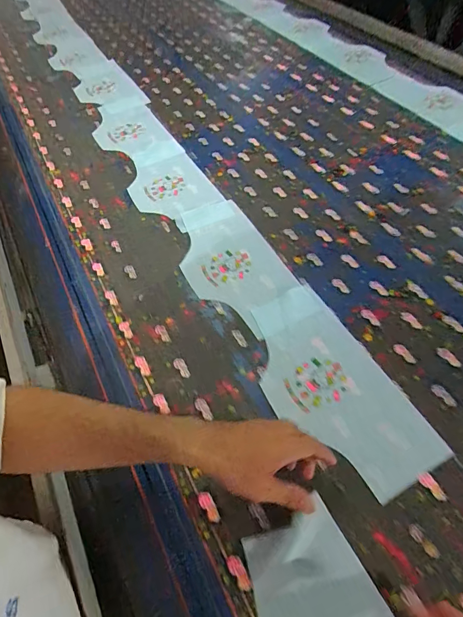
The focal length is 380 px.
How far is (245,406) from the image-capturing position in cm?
53.4

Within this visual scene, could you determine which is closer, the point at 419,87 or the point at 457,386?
the point at 457,386

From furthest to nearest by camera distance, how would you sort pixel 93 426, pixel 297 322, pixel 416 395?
pixel 297 322, pixel 416 395, pixel 93 426

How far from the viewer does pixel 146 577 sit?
0.441 meters

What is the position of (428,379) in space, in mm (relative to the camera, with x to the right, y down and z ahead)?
(290, 105, 554)

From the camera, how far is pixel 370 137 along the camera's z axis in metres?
0.937

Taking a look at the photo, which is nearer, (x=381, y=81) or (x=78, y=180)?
(x=78, y=180)

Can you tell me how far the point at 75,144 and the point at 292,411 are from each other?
3.038ft

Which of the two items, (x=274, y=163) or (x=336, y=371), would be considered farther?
(x=274, y=163)

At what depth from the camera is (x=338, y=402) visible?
1.755ft

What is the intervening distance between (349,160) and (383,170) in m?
0.079

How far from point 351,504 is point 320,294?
1.067 ft

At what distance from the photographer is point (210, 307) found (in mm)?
645

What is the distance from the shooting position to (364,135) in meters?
0.942

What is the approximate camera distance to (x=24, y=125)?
107.0cm

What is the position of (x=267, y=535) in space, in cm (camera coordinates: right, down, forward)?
(4.2, 26.7, 44.1)

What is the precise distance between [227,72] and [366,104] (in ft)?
1.554

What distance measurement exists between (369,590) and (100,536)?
0.310 meters

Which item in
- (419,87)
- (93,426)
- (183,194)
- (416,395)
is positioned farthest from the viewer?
(419,87)

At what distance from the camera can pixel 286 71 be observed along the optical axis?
115.6cm

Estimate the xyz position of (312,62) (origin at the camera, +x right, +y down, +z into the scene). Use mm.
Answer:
(249, -762, 1164)

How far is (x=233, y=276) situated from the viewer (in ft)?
2.219

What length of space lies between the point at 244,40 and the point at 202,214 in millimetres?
993
